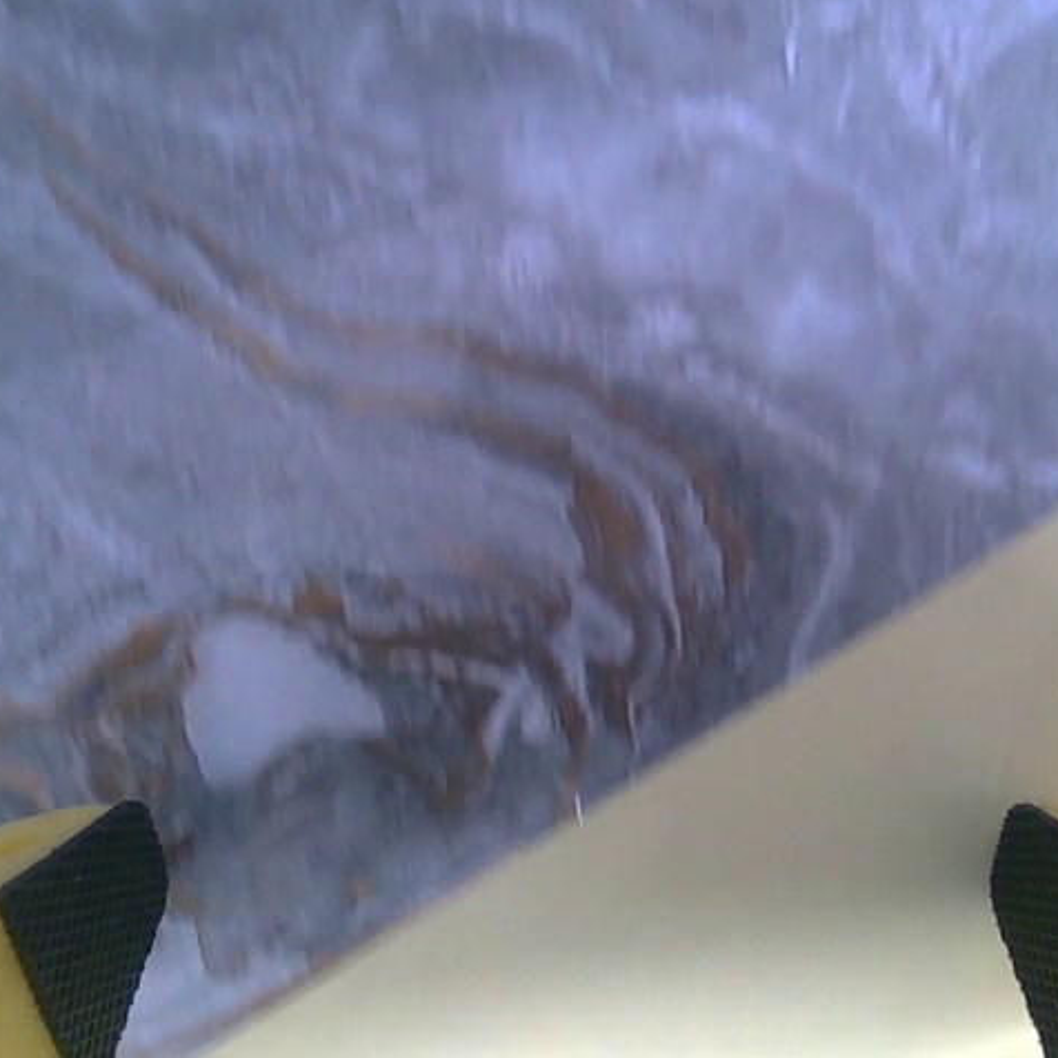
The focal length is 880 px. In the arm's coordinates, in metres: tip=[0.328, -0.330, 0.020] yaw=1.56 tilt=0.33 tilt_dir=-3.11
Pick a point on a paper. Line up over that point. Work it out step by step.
Paper: at (779, 896)
Spot straight below the gripper: (576, 843)
Offset right in the picture ≈ 0.022 m
Offset up in the picture ≈ -0.007 m
Picture right, in the arm's axes = (cos(yaw), sin(yaw)) = (cos(1.56), sin(1.56)) = (0.011, 1.000)
Picture up, in the arm's axes = (-sin(yaw), cos(yaw)) = (-1.000, 0.011)
Move = offset right × picture right + offset up × picture up = 0.022 × (0.011, 1.000) + (-0.007) × (-1.000, 0.011) = (0.007, 0.022) m
Target = tip + move = (0.328, -0.330) + (0.007, 0.022) = (0.335, -0.308) m
Length of the move = √(0.007² + 0.022²) = 0.023 m
Lined up already (within 0.02 m)? 0.023 ≥ 0.02, so no
